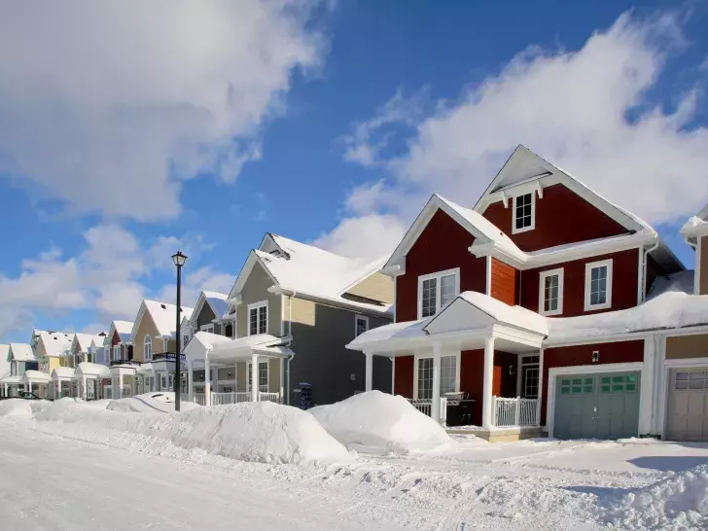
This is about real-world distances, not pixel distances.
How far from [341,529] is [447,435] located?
31.4 ft

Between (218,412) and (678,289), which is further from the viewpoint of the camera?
(678,289)

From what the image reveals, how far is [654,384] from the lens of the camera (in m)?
15.6

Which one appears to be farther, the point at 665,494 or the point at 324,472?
the point at 324,472

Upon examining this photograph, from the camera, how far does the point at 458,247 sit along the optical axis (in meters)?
20.1

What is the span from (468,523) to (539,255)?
556 inches

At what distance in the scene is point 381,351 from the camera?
826 inches

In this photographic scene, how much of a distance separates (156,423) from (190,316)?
25841 millimetres

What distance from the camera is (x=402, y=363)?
21447 mm

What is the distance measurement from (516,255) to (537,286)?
4.67ft

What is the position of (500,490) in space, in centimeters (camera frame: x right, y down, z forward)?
(203, 312, 774)

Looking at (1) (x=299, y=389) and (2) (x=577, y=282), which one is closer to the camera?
(2) (x=577, y=282)

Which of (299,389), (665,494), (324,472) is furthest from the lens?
(299,389)

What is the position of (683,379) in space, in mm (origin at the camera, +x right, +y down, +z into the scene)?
(9031, 3137, 15336)

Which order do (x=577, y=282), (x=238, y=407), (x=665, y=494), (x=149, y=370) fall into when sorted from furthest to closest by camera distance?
(x=149, y=370)
(x=577, y=282)
(x=238, y=407)
(x=665, y=494)

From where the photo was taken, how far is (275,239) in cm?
3043

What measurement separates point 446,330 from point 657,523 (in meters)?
11.4

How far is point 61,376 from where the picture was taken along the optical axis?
2099 inches

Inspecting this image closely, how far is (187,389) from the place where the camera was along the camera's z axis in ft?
101

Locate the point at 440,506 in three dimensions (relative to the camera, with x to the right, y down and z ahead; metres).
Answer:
(1.14, 3.18, 7.37)

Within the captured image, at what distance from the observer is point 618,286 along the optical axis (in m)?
17.7

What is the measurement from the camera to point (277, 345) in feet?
84.7

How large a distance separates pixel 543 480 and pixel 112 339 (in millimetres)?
45976
